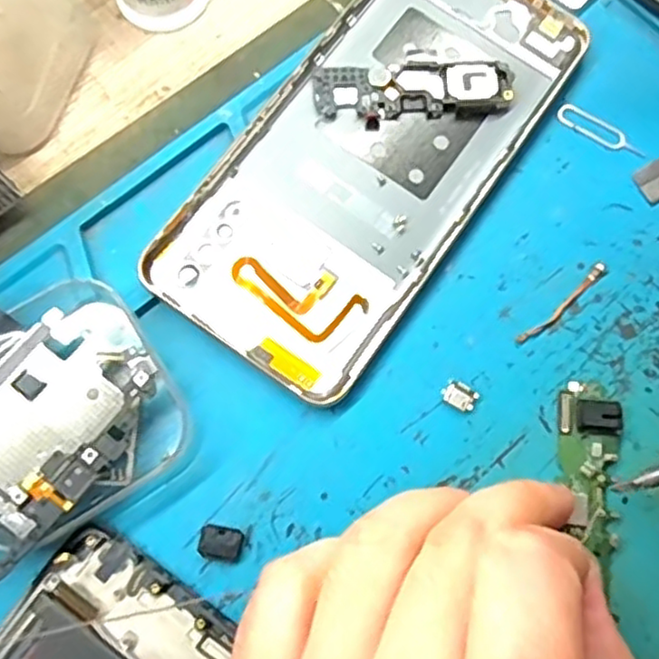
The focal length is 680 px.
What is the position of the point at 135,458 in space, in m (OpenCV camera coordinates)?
(-0.057, 0.038, 0.207)

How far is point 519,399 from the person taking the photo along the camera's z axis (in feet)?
0.677

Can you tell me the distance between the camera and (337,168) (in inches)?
8.81

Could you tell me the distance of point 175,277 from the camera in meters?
0.215

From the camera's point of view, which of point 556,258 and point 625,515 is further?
point 556,258

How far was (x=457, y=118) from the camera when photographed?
227mm

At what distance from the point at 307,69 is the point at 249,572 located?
0.524ft

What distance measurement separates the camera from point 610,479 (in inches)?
7.75

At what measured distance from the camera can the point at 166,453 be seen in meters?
0.209

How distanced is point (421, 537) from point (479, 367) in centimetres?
6.8

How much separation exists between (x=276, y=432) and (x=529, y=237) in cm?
10.3

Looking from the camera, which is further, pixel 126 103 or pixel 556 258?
pixel 126 103

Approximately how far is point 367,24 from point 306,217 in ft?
0.240

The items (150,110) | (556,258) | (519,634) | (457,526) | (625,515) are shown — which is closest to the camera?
(519,634)

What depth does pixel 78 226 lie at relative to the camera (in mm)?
225

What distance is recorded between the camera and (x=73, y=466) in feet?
0.637

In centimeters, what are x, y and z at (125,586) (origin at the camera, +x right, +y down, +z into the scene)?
(-5.6, 7.0, 19.6)

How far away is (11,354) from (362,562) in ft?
0.379

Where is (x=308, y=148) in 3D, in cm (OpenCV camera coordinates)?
(-0.7, -6.0, 22.5)

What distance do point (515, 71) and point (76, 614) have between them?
215mm

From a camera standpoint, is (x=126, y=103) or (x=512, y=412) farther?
(x=126, y=103)

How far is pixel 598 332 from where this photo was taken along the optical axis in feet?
0.689

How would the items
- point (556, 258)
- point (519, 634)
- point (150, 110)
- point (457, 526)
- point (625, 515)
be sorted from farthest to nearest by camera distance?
1. point (150, 110)
2. point (556, 258)
3. point (625, 515)
4. point (457, 526)
5. point (519, 634)
